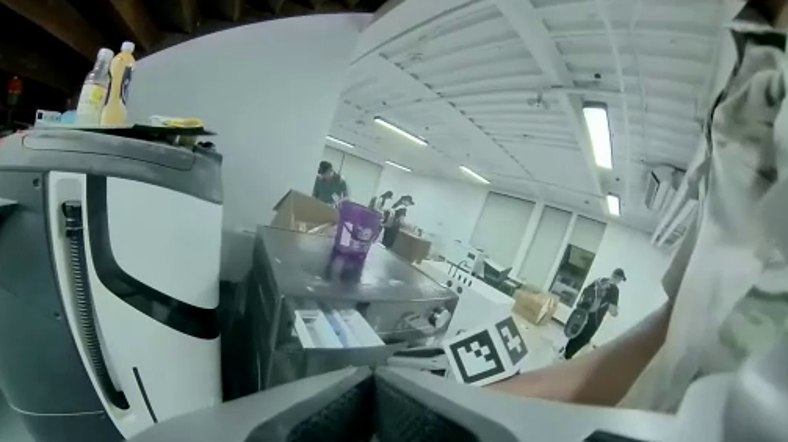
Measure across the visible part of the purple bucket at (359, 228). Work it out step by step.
Actual size ~ 14.2 cm
Edge pixels: (339, 227), (378, 233)
Size in pixels = sqrt((378 - 339)**2 + (233 - 227)**2) = 39 px
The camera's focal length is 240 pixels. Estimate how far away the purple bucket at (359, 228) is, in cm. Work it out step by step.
Depth = focal length * actual size / size in pixels = 240 * 14.2 / 39 = 87.4 cm
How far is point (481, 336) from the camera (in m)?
0.239
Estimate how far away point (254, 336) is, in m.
0.658
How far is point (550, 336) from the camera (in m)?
3.515
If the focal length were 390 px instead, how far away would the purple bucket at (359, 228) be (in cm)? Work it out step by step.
Depth = focal length * actual size / size in pixels = 390 * 14.2 / 39 = 142.0 cm
